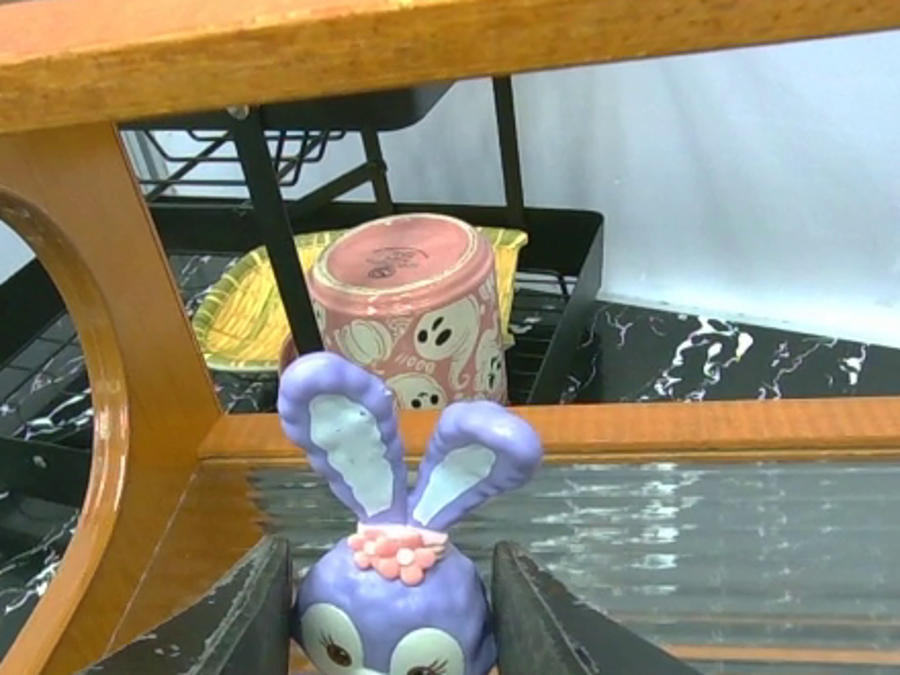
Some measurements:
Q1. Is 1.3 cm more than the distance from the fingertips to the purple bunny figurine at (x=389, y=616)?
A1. Nope

